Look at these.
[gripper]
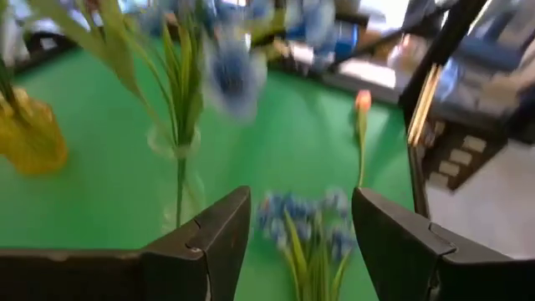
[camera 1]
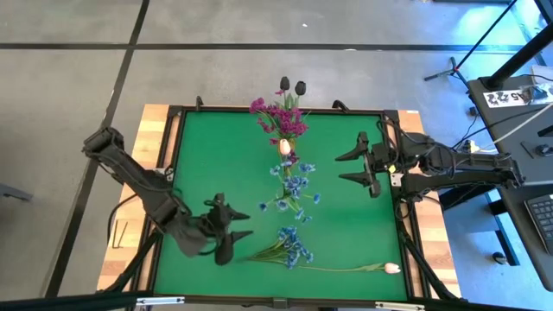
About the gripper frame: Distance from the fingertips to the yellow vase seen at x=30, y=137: 388 mm.
